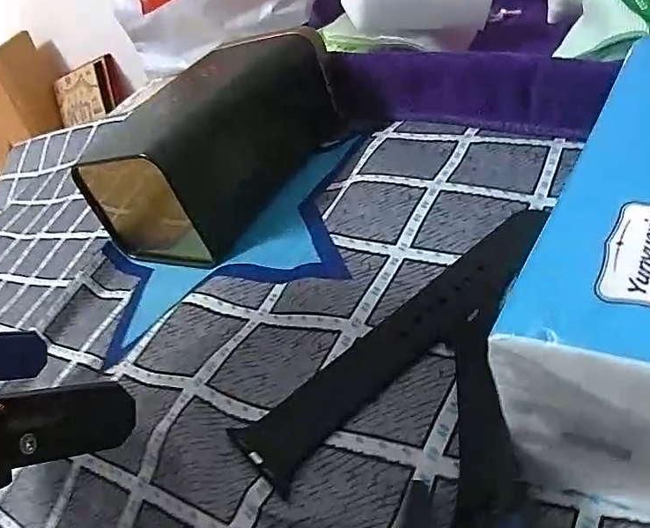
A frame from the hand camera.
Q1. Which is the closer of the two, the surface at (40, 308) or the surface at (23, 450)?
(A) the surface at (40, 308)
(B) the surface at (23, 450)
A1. (B)

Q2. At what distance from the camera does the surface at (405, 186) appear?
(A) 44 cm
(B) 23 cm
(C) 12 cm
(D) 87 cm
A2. (B)

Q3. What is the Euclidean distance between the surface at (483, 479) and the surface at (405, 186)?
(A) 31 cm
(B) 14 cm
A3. (B)

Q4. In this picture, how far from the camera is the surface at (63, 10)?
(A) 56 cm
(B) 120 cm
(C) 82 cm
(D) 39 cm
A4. (C)

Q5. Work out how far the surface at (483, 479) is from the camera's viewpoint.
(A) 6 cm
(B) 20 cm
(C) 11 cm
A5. (C)

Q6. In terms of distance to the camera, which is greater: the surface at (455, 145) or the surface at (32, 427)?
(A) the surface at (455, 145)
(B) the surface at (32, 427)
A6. (A)

